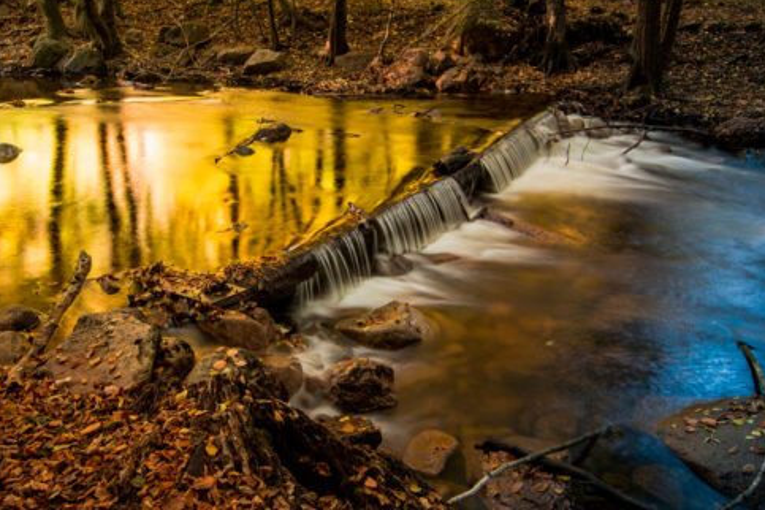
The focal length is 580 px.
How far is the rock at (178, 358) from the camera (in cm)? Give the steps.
Edge pixels: (176, 336), (176, 379)
Real size: about 30.9 cm
Size in pixels = 379 - 336 = 43 px
Depth = focal length * real size / size in pixels = 580 * 30.9 / 43 = 416.8 cm
